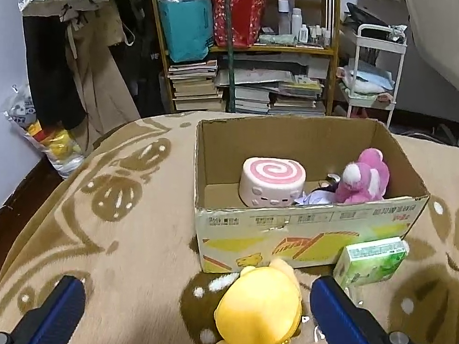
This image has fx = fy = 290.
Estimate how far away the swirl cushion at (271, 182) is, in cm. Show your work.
Real size ≈ 7.9 cm
Edge pixels: (240, 182), (304, 182)
Size in pixels = 304 - 240 = 64 px
Distance = focal length · real size / size in pixels = 290 · 7.9 / 64 = 35.8 cm
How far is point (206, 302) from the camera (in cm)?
29.5
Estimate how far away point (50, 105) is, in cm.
92.9
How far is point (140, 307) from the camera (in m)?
0.30
